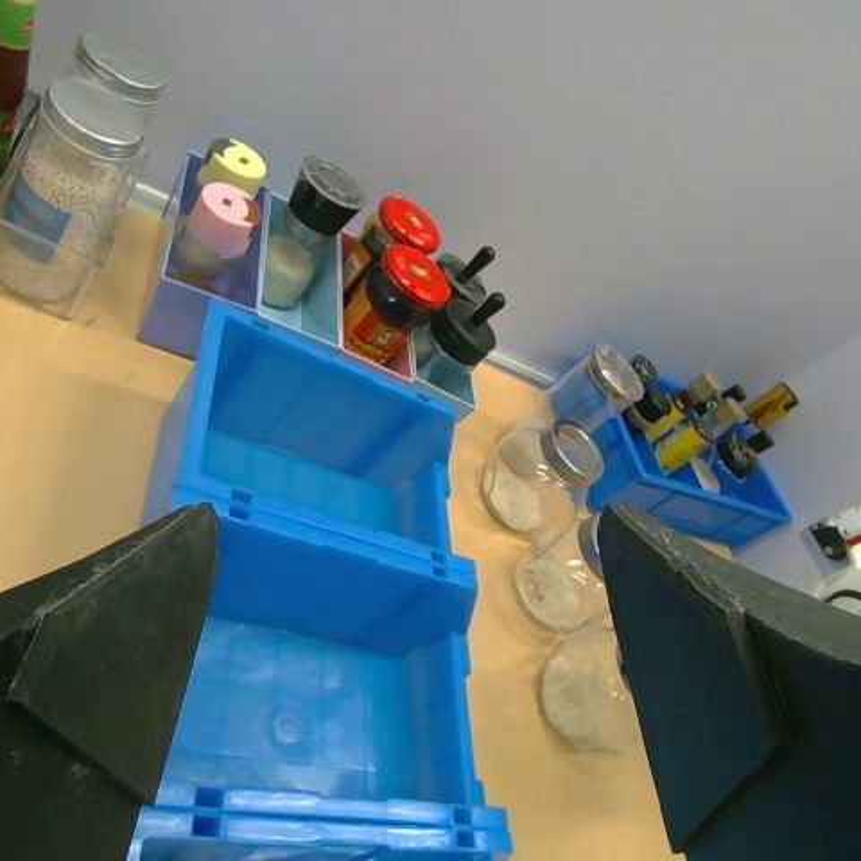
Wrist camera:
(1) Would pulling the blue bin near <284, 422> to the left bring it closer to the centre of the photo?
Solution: No.
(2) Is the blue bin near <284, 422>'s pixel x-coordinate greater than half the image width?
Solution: No.
